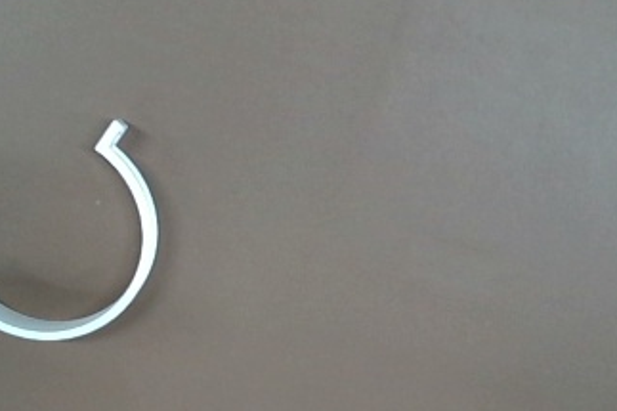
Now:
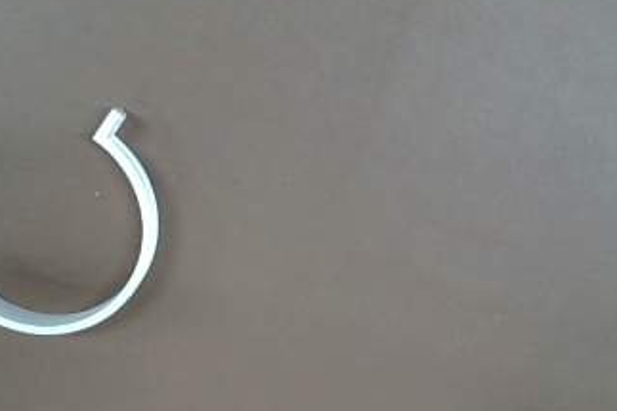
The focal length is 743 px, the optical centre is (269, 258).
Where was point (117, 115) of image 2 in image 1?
[118, 126]
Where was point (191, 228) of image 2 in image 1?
[190, 236]
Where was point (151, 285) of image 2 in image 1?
[150, 292]
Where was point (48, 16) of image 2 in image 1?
[52, 30]
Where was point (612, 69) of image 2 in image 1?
[596, 84]
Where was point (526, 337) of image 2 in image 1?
[515, 343]
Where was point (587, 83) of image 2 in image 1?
[572, 97]
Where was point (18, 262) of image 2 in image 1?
[19, 269]
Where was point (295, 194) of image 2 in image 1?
[290, 203]
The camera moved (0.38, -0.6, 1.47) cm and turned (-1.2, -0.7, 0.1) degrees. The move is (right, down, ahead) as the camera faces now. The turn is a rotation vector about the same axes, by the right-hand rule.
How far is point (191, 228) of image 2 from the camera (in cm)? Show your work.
Match in image 1: (190, 236)
Lens distortion: small
Without the rotation = (190, 236) rotated by (1.2, 0.7, -0.1) degrees = (199, 221)
Disparity in x = 199 − 191 = 8 px, too small to triangulate
Depth by eye ≈ 53.5 cm
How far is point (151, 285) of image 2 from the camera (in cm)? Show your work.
Match in image 1: (150, 292)
Lens distortion: small
Without the rotation = (150, 292) rotated by (1.2, 0.7, -0.1) degrees = (159, 277)
Disparity in x = 159 − 151 = 8 px, too small to triangulate
Depth by eye ≈ 54.5 cm
